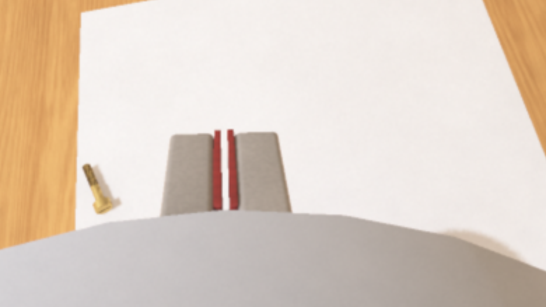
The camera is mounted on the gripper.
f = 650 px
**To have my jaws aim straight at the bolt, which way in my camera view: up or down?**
Down.

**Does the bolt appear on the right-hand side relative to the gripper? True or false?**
False.

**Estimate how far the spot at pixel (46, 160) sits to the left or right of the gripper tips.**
Left: 4.6 in.

